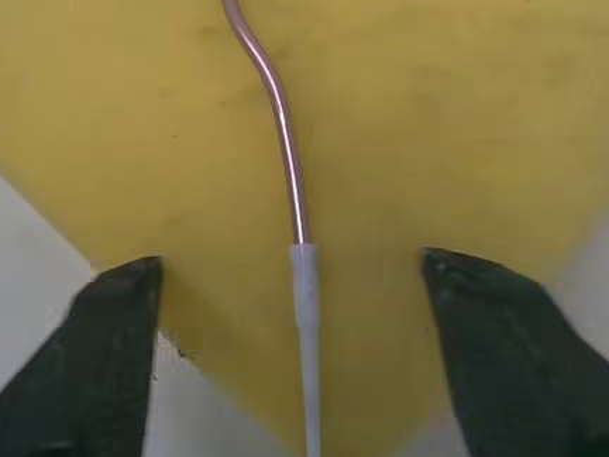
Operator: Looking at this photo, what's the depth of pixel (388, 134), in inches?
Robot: About 4.4 inches from the camera.
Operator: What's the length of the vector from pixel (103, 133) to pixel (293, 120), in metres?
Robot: About 0.039 metres.
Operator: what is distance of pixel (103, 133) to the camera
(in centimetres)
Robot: Roughly 11.0 centimetres.
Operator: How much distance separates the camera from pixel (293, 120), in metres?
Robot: Estimated at 0.113 metres.
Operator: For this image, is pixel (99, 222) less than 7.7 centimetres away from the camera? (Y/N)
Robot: N
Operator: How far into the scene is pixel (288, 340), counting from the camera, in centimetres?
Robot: Its depth is about 10.2 centimetres.
